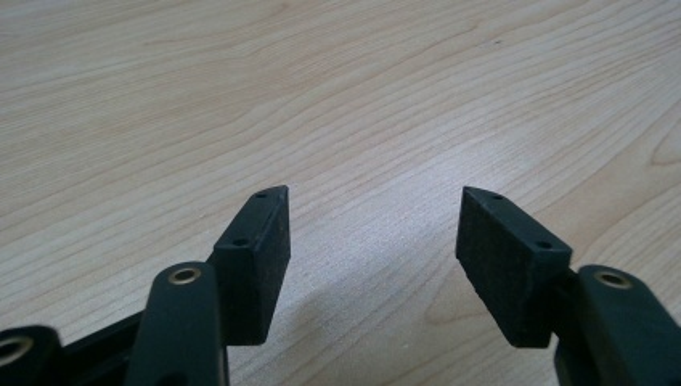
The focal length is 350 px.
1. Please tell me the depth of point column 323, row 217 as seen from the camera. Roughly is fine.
Somewhere near 0.14 meters.
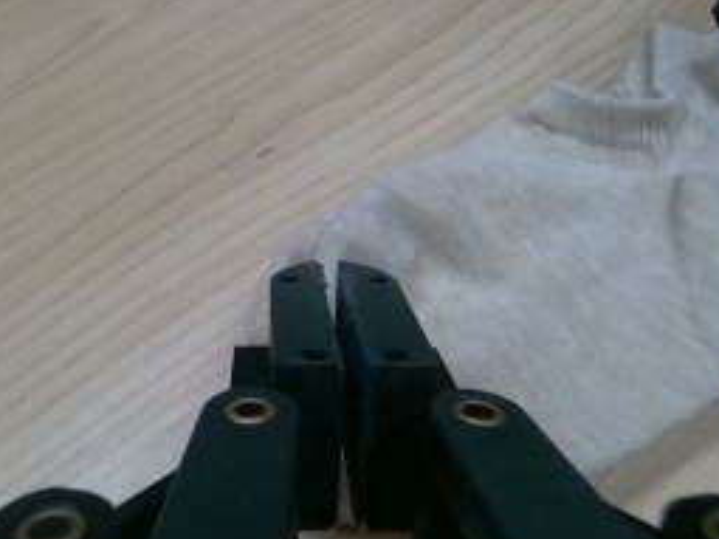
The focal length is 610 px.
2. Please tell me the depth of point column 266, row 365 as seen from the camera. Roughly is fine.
Somewhere near 0.09 meters.
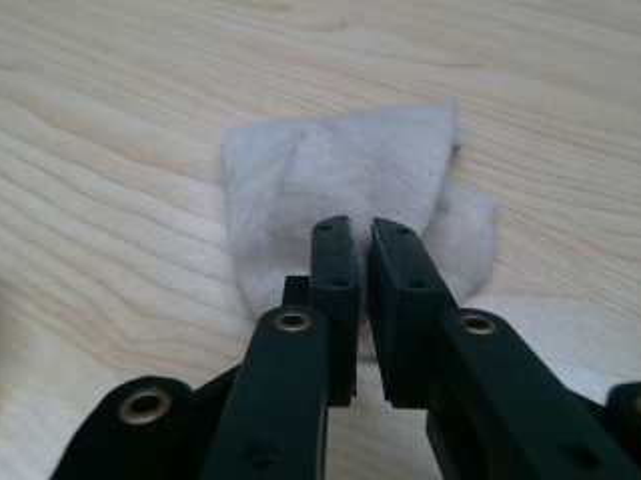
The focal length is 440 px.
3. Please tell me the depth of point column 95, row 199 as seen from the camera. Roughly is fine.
Somewhere near 0.16 meters.
